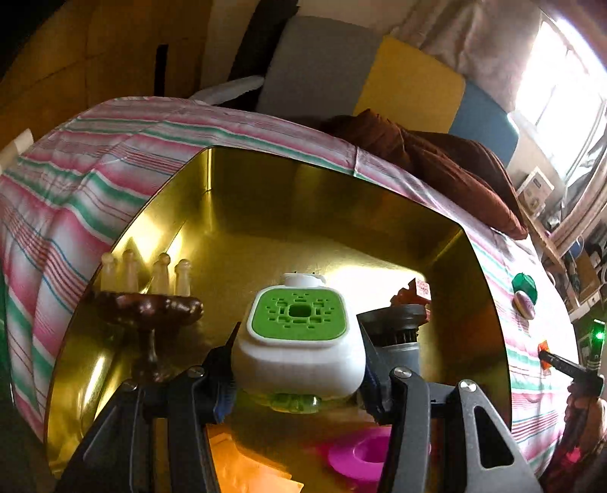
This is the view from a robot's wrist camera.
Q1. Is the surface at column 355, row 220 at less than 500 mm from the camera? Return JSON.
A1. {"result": true}

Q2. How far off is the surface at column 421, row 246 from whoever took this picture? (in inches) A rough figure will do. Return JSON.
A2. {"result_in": 9}

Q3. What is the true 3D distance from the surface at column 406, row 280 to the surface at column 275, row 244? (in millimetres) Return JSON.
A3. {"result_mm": 130}

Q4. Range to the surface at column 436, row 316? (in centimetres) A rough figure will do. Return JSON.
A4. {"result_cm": 19}

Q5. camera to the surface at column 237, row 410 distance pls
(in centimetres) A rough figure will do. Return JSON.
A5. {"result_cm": 12}

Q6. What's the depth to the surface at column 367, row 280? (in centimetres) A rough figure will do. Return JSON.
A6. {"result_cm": 20}

